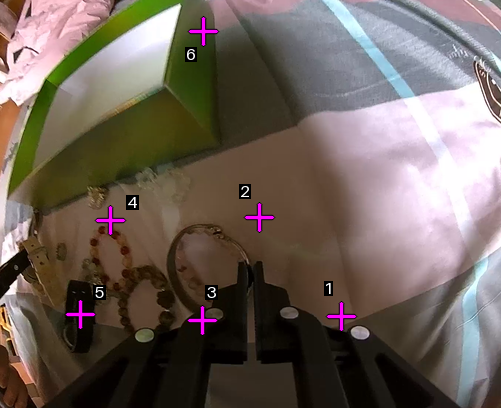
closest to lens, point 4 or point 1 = Point 1
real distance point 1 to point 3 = 0.087 meters
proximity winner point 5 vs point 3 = Point 3
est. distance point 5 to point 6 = 0.273 meters
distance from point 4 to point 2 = 0.139 meters
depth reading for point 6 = 0.159 meters
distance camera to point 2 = 0.143 meters
